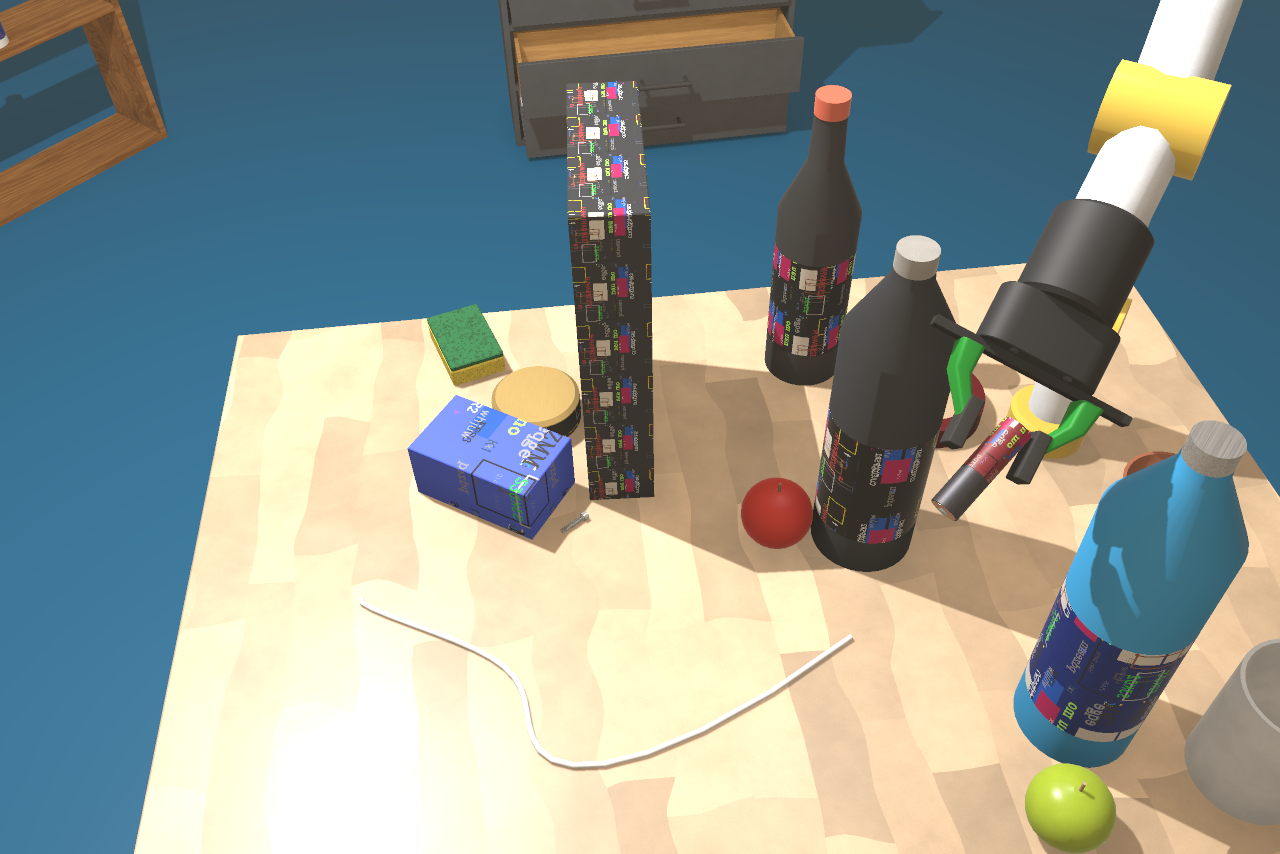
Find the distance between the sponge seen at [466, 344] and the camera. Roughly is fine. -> I'd estimate 1114 mm.
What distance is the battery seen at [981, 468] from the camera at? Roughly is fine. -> Roughly 614 mm.
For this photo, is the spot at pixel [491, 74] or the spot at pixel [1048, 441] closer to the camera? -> The spot at pixel [1048, 441] is the nearer one.
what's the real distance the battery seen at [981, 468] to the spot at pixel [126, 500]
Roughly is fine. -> approx 1590 mm
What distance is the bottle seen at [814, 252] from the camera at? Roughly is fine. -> Estimated at 982 mm.
